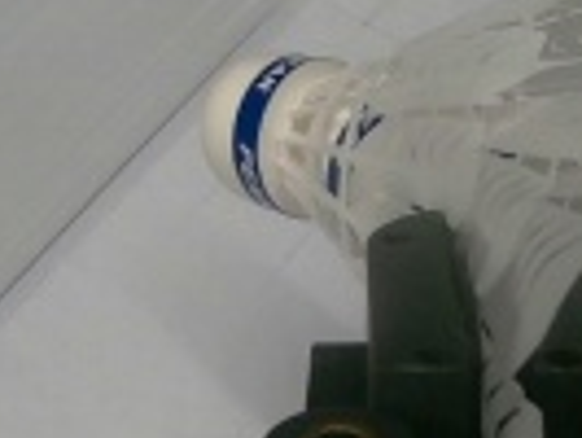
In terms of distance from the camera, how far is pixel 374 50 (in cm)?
24.7

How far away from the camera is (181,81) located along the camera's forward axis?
0.264m

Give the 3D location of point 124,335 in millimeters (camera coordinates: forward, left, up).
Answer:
(232, 39, -28)

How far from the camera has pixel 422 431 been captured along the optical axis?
0.265 ft

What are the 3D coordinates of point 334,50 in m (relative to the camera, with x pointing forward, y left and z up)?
(0.252, -0.012, 0.044)

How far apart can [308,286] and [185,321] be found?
31mm

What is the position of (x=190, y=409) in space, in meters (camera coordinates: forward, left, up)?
(0.215, 0.022, -0.043)

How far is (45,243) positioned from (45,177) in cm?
2.1

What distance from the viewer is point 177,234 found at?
24.1 cm

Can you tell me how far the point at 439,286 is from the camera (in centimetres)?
9.6

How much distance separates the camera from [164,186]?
0.250m

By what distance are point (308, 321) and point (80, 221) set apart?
0.073m

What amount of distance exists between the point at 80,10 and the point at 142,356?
11.8 centimetres

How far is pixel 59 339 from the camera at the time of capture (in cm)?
23.8

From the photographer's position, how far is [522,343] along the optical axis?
3.46 inches

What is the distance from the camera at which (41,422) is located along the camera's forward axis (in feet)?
0.749
